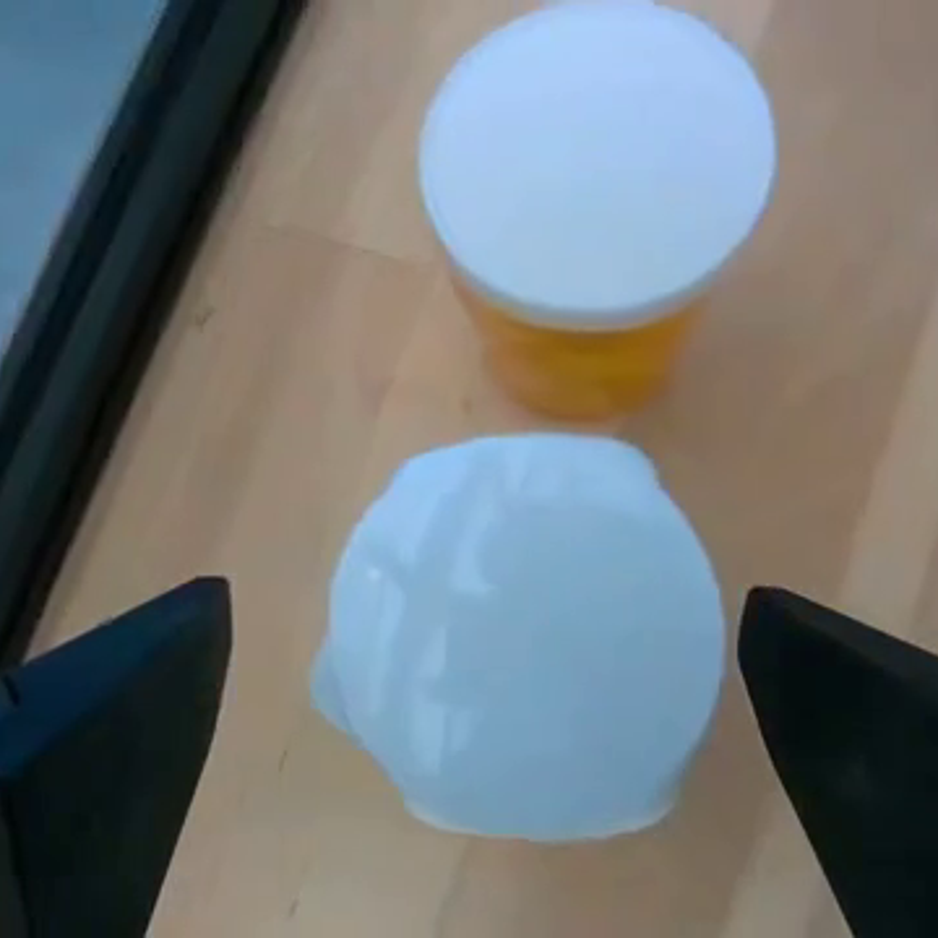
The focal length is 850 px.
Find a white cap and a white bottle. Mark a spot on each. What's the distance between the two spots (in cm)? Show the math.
White cap: at (595, 181), depth ≈ 10.9 cm
White bottle: at (519, 663), depth ≈ 9.4 cm
Difference in the image plane ≈ 6.0 cm
Depth difference = 10.9 - 9.4 = 1.5 cm
Distance = √(difference in the image plane² + depth difference²) = √(6.0² + 1.5²) = 6.2 cm
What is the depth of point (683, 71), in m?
0.110
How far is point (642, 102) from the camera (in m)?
0.110
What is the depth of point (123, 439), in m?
0.187
